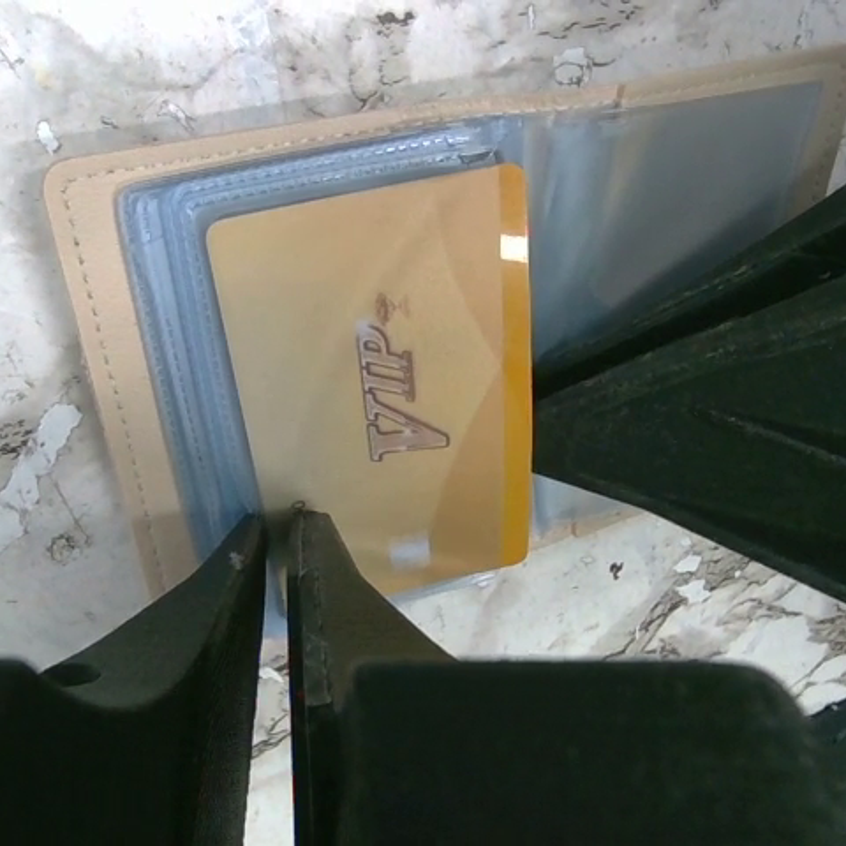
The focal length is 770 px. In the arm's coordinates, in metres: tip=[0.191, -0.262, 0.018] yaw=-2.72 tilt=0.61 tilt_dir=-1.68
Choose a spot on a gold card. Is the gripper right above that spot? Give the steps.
Gold card: pixel (369, 277)
Where the gripper would land: (263, 502)
Error right in the image: about 0.017 m
Error up in the image: about 0.047 m
Image right, in the arm's axes = (cos(yaw), sin(yaw)) = (cos(-2.72), sin(-2.72)) = (-0.912, -0.409)
Image up, in the arm's axes = (-sin(yaw), cos(yaw)) = (0.409, -0.912)
Move = error right * image right + error up * image up = 0.017 * (-0.912, -0.409) + 0.047 * (0.409, -0.912) = (0.004, -0.050) m
New position = tip + move = (0.191, -0.262) + (0.004, -0.050) = (0.195, -0.312) m
Distance to move = sqrt(0.004^2 + (-0.050)^2) = 0.050 m
Lined up (within 0.02 m)? 0.050 >= 0.02, so no
